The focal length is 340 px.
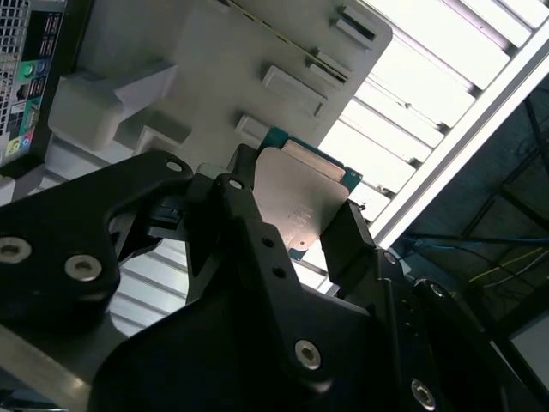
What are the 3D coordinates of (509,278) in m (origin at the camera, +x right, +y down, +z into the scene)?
(1.004, 0.316, 1.429)

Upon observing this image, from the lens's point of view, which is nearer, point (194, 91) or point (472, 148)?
point (194, 91)

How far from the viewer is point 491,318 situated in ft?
4.22

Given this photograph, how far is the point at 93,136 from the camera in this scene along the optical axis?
0.17 metres

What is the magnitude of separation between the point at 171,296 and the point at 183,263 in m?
0.06

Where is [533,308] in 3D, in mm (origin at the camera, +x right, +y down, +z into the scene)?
(895, 359, 1156)

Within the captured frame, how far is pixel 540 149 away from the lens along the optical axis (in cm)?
105.4

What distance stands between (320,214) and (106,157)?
0.27 m

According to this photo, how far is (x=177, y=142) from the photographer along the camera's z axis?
281 mm

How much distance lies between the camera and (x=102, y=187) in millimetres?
82

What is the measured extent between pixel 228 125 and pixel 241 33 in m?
0.08

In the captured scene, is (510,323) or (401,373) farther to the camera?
(510,323)

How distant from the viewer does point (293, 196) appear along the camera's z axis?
0.467 feet

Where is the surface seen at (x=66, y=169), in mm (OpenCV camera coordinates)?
(-208, -35, 338)

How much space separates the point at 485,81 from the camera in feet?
0.98

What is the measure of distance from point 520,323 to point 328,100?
1.30 metres

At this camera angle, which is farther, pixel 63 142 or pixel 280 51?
pixel 63 142

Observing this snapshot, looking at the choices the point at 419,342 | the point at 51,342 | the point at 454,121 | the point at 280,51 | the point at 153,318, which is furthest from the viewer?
the point at 153,318

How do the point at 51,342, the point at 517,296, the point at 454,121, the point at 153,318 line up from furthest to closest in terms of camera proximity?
the point at 517,296, the point at 153,318, the point at 454,121, the point at 51,342

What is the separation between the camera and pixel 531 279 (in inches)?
56.88

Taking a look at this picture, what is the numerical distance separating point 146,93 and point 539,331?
1397 millimetres

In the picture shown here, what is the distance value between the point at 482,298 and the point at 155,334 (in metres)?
1.76

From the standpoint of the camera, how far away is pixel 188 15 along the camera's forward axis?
0.27 metres
